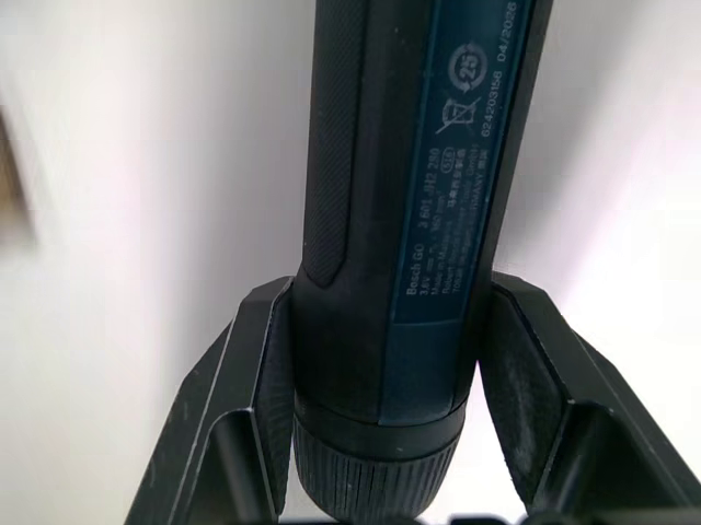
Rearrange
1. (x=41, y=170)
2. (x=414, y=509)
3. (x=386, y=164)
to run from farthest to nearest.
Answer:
(x=41, y=170)
(x=414, y=509)
(x=386, y=164)

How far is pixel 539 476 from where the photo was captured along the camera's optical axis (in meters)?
0.065

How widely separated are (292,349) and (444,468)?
4.1 cm

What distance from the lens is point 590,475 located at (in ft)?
0.197

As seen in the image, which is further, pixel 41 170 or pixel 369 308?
pixel 41 170

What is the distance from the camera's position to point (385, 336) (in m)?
0.071

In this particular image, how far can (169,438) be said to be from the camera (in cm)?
5.7

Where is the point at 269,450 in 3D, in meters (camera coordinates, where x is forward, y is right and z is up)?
(0.066, -0.013, -0.030)

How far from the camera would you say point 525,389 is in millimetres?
68

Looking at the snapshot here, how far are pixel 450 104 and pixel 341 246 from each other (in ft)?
0.087

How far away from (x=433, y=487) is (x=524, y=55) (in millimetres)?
82

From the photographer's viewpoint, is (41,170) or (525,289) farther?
(41,170)

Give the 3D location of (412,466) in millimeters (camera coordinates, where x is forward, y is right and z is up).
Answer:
(82, 11, -40)

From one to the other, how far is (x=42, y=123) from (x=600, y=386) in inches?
7.35

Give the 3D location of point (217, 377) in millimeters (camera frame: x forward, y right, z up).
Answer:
(63, -20, -18)

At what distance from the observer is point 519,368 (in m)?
0.070

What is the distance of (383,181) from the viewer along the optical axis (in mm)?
62

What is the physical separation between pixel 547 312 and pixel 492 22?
0.045 meters

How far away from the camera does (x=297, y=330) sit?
82 millimetres

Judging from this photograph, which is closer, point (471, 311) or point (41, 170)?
point (471, 311)

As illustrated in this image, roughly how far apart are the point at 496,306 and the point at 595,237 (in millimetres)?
62

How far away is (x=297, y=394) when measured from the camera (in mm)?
87

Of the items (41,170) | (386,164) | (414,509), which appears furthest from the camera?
(41,170)
